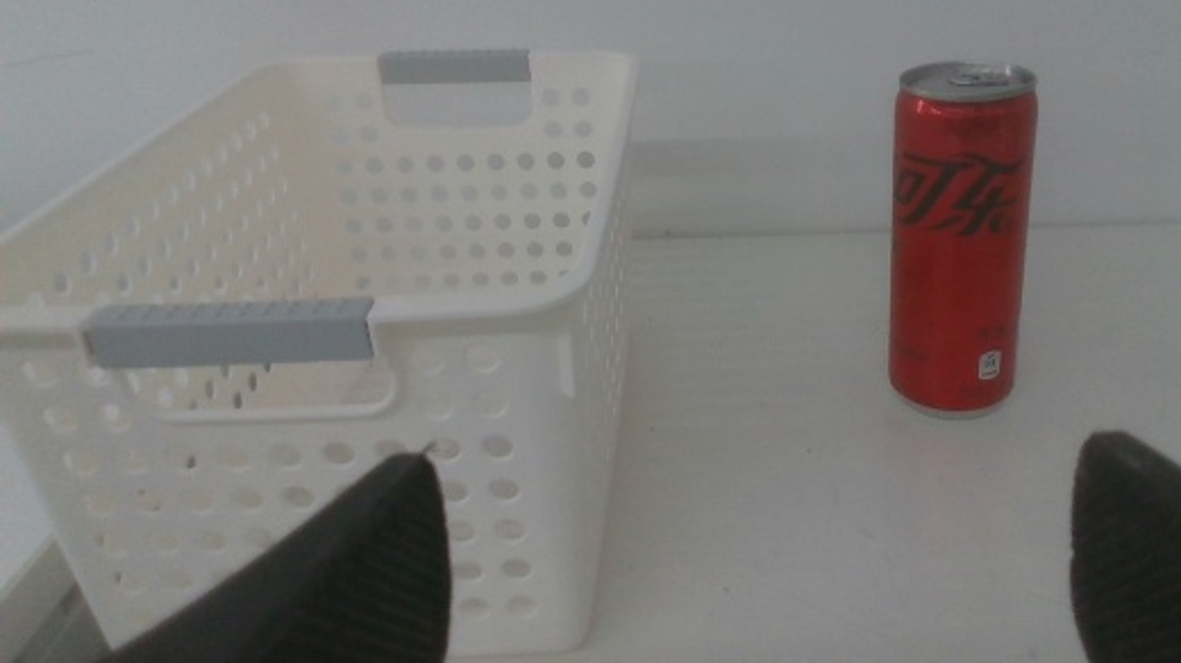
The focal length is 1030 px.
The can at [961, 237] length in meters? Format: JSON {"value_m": 0.148}
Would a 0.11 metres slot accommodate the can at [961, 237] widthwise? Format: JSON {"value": true}
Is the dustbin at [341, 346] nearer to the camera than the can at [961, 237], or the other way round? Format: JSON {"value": "dustbin"}
